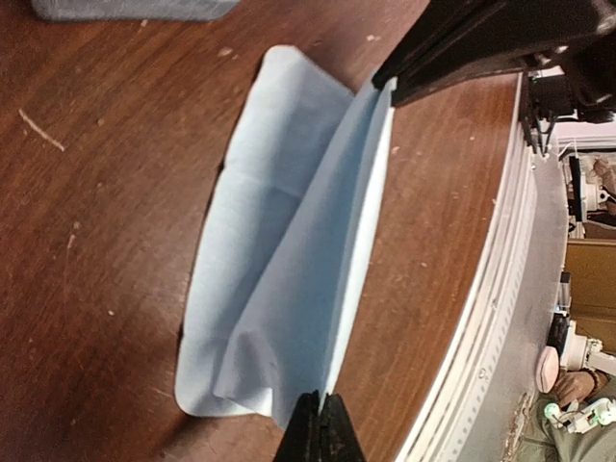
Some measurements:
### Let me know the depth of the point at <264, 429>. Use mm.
~111 mm.

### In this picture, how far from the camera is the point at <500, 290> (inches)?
~10.8 in.

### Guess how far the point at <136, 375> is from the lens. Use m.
~0.081 m.

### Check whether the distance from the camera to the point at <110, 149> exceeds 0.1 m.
No.

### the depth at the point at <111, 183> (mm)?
~76 mm.

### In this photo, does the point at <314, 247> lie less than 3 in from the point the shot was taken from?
No.

